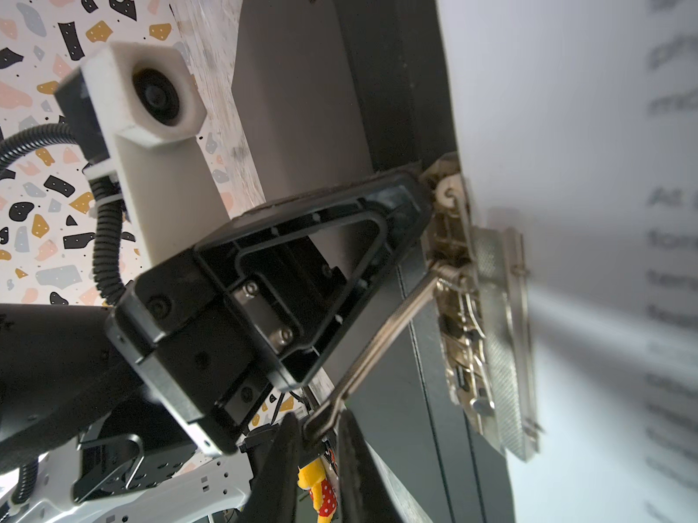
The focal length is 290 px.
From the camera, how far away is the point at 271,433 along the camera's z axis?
46.5 cm

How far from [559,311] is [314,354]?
0.073 m

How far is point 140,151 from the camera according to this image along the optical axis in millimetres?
103

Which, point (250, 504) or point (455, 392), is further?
point (455, 392)

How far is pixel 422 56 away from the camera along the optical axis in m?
0.078

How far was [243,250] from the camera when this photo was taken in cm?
9.7

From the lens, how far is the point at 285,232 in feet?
0.314

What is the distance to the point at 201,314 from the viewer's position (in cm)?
9.9

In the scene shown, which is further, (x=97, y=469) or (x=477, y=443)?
(x=97, y=469)

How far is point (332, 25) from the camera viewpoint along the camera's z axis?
0.105 m

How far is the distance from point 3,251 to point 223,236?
0.710m

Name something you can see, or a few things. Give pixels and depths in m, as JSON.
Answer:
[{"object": "metal clip", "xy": [490, 326], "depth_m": 0.092}]

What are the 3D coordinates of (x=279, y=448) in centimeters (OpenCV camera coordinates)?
(-1.8, 4.5, 7.5)

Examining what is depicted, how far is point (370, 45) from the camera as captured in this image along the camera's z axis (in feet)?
0.303

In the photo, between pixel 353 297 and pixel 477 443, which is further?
pixel 477 443

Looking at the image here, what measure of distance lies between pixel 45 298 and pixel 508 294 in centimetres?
78.8

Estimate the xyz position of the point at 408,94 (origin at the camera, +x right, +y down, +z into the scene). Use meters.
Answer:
(0.017, -0.045, 0.087)

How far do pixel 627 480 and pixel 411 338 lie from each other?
73mm
